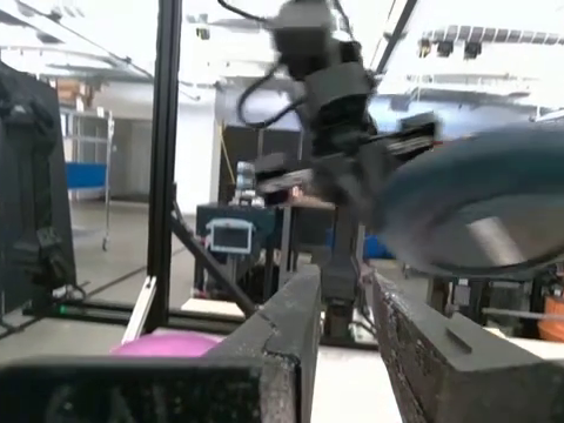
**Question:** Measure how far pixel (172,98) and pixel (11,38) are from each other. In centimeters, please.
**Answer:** 489

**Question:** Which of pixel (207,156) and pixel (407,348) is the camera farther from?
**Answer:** pixel (207,156)

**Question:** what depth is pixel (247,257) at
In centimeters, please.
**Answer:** 279

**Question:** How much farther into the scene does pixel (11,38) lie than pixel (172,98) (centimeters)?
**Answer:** 364

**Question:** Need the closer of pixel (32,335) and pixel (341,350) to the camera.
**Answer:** pixel (341,350)

